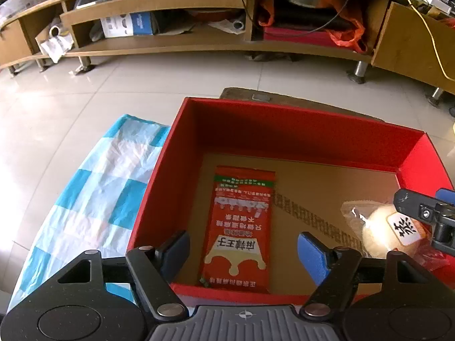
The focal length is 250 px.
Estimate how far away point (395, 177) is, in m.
0.280
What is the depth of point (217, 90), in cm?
75.0
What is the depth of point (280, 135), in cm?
26.4
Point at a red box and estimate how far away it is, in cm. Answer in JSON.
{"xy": [299, 127], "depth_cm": 25.4}
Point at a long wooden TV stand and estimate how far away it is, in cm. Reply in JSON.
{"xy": [212, 13], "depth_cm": 77.0}
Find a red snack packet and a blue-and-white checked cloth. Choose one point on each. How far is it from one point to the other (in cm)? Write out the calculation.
Red snack packet: pixel (239, 227), depth ≈ 22.0 cm
Blue-and-white checked cloth: pixel (89, 193), depth ≈ 24.1 cm
Difference across the image ≈ 17.2 cm
Depth difference = 24.1 - 22.0 = 2.1 cm
Straight-line distance = sqrt(difference across the image^2 + depth difference^2) = sqrt(17.2^2 + 2.1^2) = 17.3 cm
